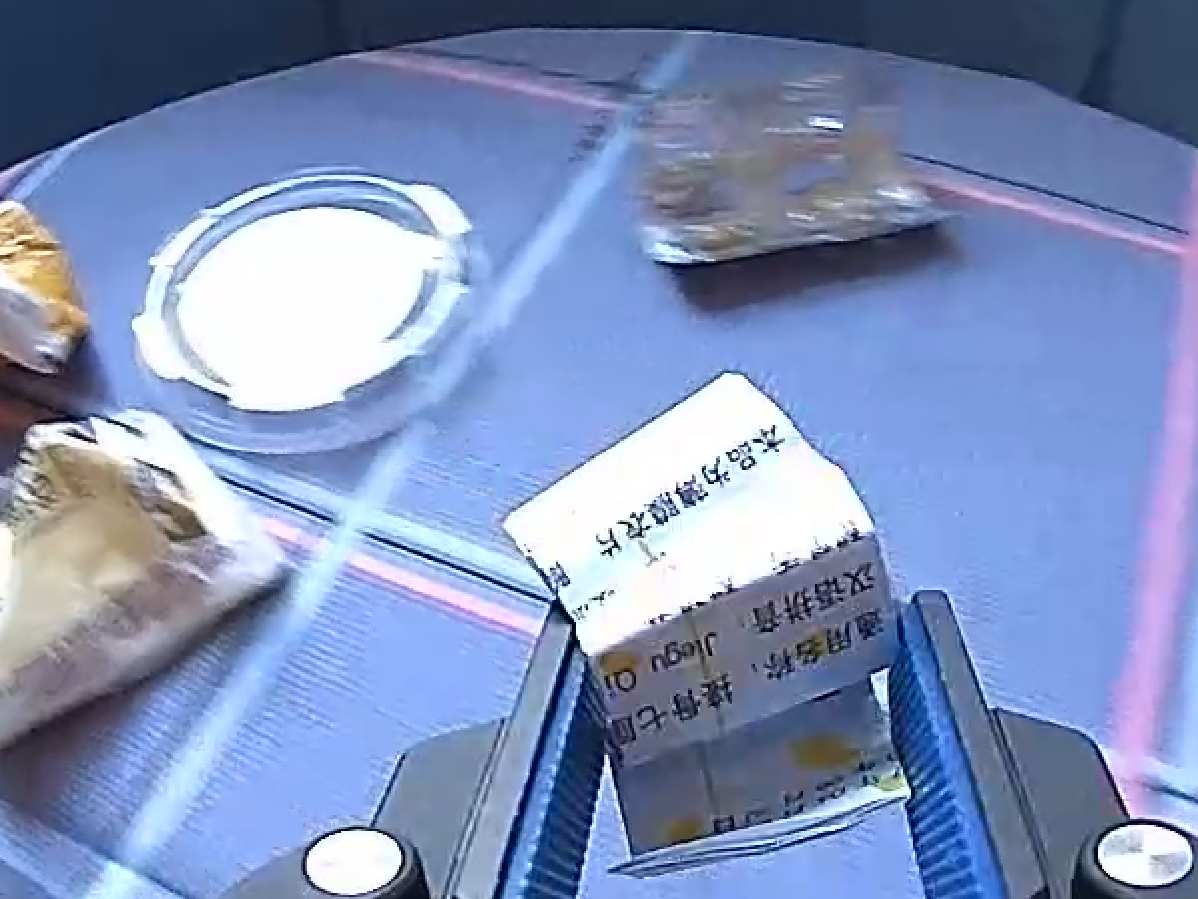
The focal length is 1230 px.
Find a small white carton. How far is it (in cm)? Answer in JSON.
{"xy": [720, 571], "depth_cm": 11.6}
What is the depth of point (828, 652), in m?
0.120
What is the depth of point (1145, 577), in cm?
23.9
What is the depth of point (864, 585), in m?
0.119
